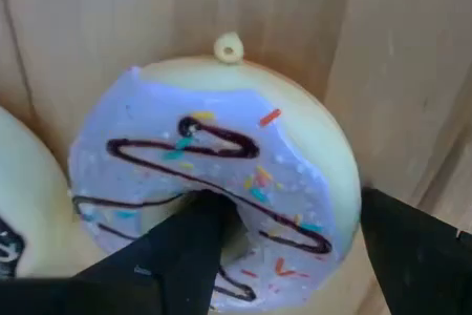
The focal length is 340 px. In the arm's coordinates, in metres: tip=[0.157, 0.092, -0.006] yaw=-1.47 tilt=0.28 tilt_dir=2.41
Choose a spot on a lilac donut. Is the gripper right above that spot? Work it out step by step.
Lilac donut: pixel (287, 185)
Where the gripper would land: (300, 209)
Error right in the image: about -0.002 m
Error up in the image: about 0.023 m
Image right, in the arm's axes = (cos(yaw), sin(yaw)) = (cos(-1.47), sin(-1.47)) = (0.101, -0.995)
Image up, in the arm's axes = (-sin(yaw), cos(yaw)) = (0.995, 0.101)
Move = error right * image right + error up * image up = -0.002 * (0.101, -0.995) + 0.023 * (0.995, 0.101) = (0.023, 0.004) m
Target = tip + move = (0.157, 0.092) + (0.023, 0.004) = (0.180, 0.096) m
Length of the move = sqrt(0.023^2 + 0.004^2) = 0.023 m
Lined up (within 0.02 m)? 0.023 >= 0.02, so no
